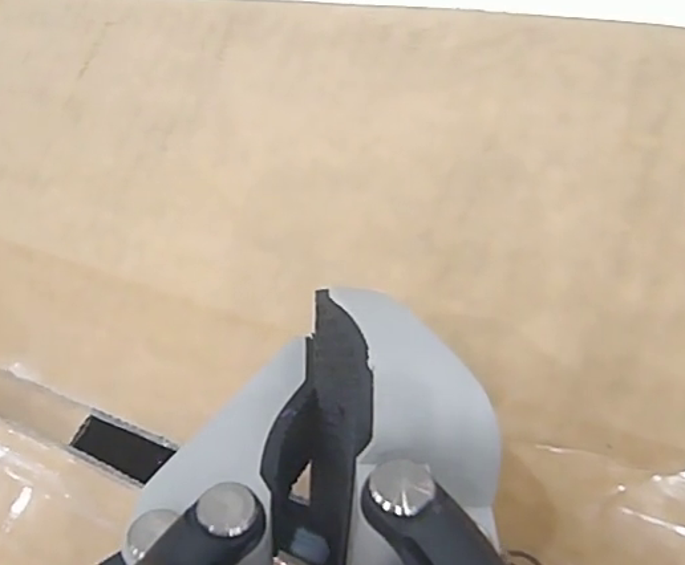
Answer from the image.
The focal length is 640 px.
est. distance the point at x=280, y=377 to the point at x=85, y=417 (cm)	6.2
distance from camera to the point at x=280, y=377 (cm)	11.2
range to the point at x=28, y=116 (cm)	18.9
